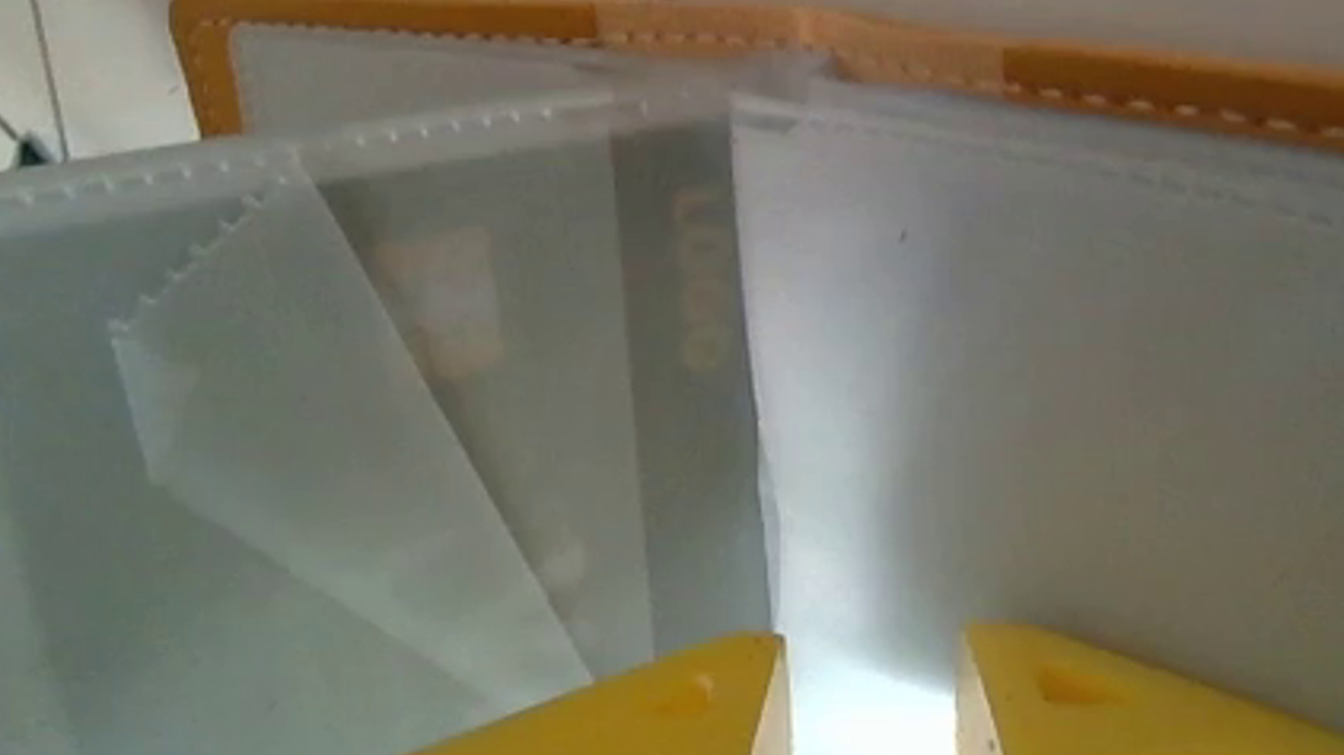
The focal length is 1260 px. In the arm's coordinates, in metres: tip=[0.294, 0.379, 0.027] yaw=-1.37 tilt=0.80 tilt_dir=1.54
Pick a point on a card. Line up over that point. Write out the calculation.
Card: at (485, 361)
Where the gripper would land: (928, 661)
Offset right in the image ~ -0.023 m
Offset up in the image ~ 0.025 m
Image right, in the arm's axes = (cos(yaw), sin(yaw)) = (cos(-1.37), sin(-1.37)) = (0.199, -0.980)
Image up, in the arm's axes = (-sin(yaw), cos(yaw)) = (0.980, 0.199)
Move = offset right * image right + offset up * image up = -0.023 * (0.199, -0.980) + 0.025 * (0.980, 0.199) = (0.020, 0.028) m
Target = tip + move = (0.294, 0.379) + (0.020, 0.028) = (0.314, 0.407) m
Length of the move = sqrt(0.020**2 + 0.028**2) = 0.034 m
Lined up before moving (within 0.02 m)? 0.034 >= 0.02, so no
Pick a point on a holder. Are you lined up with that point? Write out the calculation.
Holder: at (1265, 377)
Where the gripper would land: (928, 661)
Offset right in the image ~ 0.026 m
Offset up in the image ~ 0.031 m
Image right, in the arm's axes = (cos(yaw), sin(yaw)) = (cos(-1.37), sin(-1.37)) = (0.199, -0.980)
Image up, in the arm's axes = (-sin(yaw), cos(yaw)) = (0.980, 0.199)
Move = offset right * image right + offset up * image up = 0.026 * (0.199, -0.980) + 0.031 * (0.980, 0.199) = (0.036, -0.019) m
Target = tip + move = (0.294, 0.379) + (0.036, -0.019) = (0.330, 0.360) m
Length of the move = sqrt(0.036**2 + (-0.019)**2) = 0.041 m
Lined up (within 0.02 m)? 0.041 >= 0.02, so no
